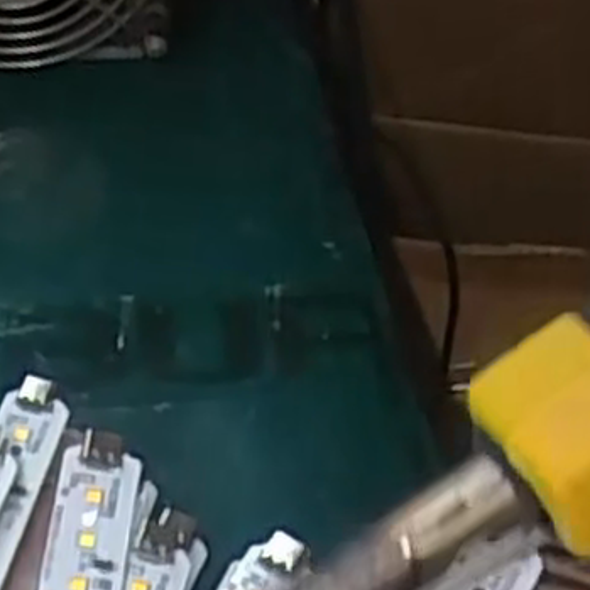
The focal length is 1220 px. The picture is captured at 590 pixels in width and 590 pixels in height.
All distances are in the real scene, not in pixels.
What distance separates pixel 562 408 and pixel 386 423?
0.152 m

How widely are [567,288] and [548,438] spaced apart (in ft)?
1.621

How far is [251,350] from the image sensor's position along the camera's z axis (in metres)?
0.360

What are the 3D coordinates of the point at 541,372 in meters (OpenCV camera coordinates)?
(0.039, 0.012, 0.199)

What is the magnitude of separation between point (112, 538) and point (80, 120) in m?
0.242

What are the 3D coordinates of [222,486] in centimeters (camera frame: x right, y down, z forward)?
(-2.0, 5.1, 32.8)

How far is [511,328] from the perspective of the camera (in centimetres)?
68.5

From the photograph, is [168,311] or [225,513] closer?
[225,513]

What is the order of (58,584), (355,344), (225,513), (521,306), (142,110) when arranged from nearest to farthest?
1. (58,584)
2. (225,513)
3. (355,344)
4. (142,110)
5. (521,306)

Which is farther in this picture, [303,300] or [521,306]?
[521,306]

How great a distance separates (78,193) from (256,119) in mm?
80

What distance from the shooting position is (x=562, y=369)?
0.649 ft

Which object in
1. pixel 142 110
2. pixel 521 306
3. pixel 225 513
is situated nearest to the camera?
pixel 225 513

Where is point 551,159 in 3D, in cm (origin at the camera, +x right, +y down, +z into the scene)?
(19.7, -10.5, 96.5)

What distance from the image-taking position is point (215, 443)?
0.337m

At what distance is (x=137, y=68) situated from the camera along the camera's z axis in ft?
1.483

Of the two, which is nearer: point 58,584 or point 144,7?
point 58,584

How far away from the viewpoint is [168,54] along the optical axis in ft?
1.477

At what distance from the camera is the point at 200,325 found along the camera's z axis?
365 millimetres

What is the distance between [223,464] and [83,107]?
0.189 meters

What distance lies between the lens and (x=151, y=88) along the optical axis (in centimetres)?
46.2

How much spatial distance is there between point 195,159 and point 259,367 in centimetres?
16.4

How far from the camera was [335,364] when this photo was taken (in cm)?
35.9
